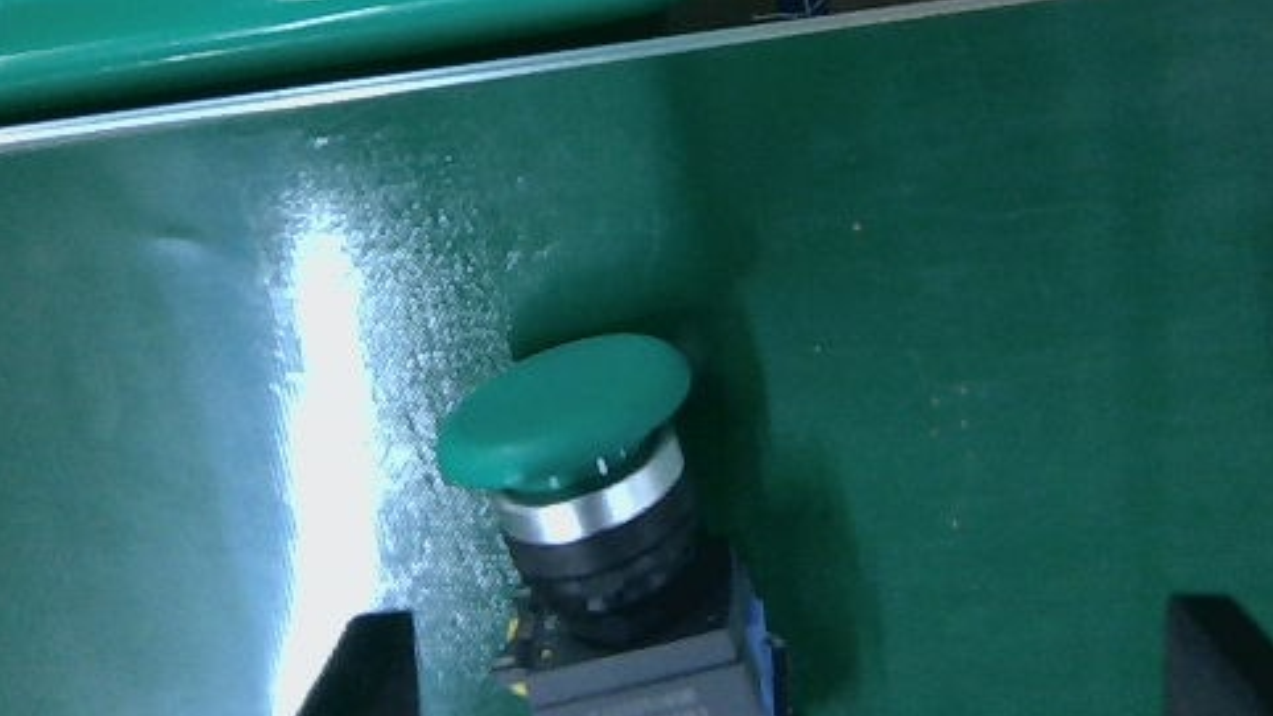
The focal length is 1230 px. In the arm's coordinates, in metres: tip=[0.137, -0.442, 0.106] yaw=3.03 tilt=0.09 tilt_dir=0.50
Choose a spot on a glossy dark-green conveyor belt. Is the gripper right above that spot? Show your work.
Glossy dark-green conveyor belt: at (1084, 307)
Spot straight below the gripper: (783, 505)
Error right in the picture: about 0.047 m
Error up in the picture: about 0.033 m
Picture right, in the arm's axes = (cos(yaw), sin(yaw)) = (cos(3.03), sin(3.03)) = (-0.994, 0.111)
Picture up, in the arm's axes = (-sin(yaw), cos(yaw)) = (-0.111, -0.994)
Move = error right * picture right + error up * picture up = 0.047 * (-0.994, 0.111) + 0.033 * (-0.111, -0.994) = (-0.050, -0.028) m
Goal = tip + move = (0.137, -0.442) + (-0.050, -0.028) = (0.087, -0.470) m
Distance to move = sqrt((-0.050)^2 + (-0.028)^2) = 0.057 m
Lined up (within 0.02 m)? 0.057 >= 0.02, so no
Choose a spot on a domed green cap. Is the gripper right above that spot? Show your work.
Domed green cap: at (555, 426)
Spot straight below the gripper: (783, 505)
Error right in the picture: about -0.033 m
Error up in the picture: about 0.022 m
Picture right, in the arm's axes = (cos(yaw), sin(yaw)) = (cos(3.03), sin(3.03)) = (-0.994, 0.111)
Picture up, in the arm's axes = (-sin(yaw), cos(yaw)) = (-0.111, -0.994)
Move = error right * picture right + error up * picture up = -0.033 * (-0.994, 0.111) + 0.022 * (-0.111, -0.994) = (0.030, -0.026) m
Goal = tip + move = (0.137, -0.442) + (0.030, -0.026) = (0.167, -0.468) m
Distance to move = sqrt(0.030^2 + (-0.026)^2) = 0.040 m
Lined up (within 0.02 m)? 0.040 >= 0.02, so no
